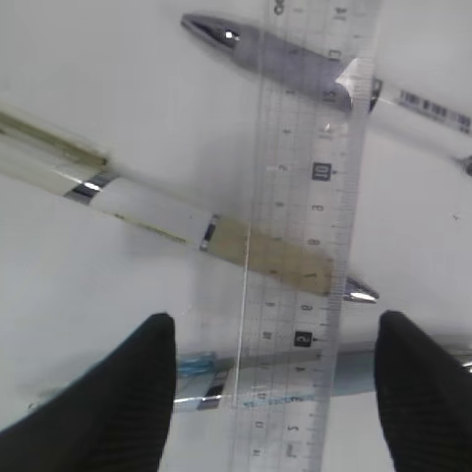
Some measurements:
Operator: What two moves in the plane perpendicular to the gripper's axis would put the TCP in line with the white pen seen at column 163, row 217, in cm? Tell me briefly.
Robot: Move 3.1 centimeters to the left and 2.6 centimeters up.
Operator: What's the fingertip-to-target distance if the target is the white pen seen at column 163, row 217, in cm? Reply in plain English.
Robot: About 4.6 centimeters from the white pen seen at column 163, row 217.
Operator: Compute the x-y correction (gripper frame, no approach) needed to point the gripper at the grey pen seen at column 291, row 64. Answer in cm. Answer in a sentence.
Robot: The gripper should go 0.4 centimeters to the right and 6.5 centimeters up.
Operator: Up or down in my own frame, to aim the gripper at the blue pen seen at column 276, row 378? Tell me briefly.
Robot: The gripper should go down.
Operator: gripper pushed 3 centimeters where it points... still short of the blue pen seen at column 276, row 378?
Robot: No
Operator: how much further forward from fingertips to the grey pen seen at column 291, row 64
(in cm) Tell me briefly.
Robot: About 2.9 centimeters.
